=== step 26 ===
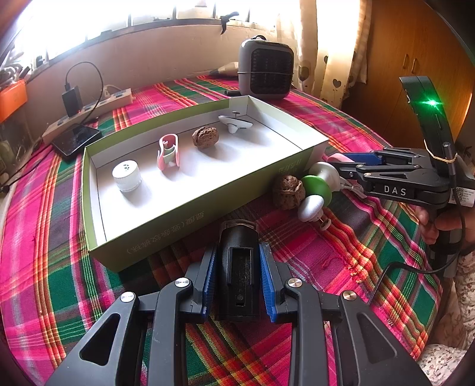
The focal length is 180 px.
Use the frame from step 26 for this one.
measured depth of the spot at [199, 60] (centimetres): 46.2
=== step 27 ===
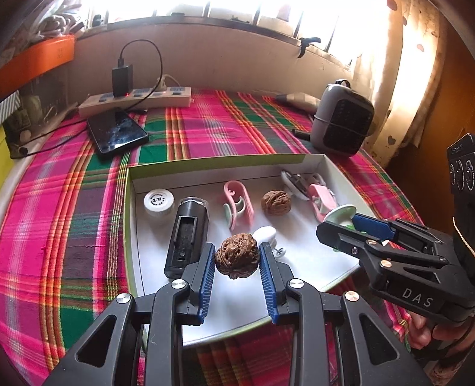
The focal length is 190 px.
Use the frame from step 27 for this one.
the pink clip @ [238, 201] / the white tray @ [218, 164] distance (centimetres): 4.4
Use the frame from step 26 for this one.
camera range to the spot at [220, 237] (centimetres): 12.1
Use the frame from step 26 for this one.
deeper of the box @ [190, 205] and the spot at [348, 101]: spot at [348, 101]
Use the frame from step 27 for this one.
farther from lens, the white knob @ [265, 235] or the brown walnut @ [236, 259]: white knob
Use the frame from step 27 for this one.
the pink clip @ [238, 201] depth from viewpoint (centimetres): 17.2
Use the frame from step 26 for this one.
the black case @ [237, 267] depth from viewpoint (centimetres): 10.1
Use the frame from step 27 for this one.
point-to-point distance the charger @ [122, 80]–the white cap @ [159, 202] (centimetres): 31.3
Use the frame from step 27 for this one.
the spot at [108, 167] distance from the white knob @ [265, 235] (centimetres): 19.6
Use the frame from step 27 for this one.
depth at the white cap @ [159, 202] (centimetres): 14.5
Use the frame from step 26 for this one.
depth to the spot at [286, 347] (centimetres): 8.6
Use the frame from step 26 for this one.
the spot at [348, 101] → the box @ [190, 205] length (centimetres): 113.0
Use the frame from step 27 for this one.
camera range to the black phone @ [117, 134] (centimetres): 22.2
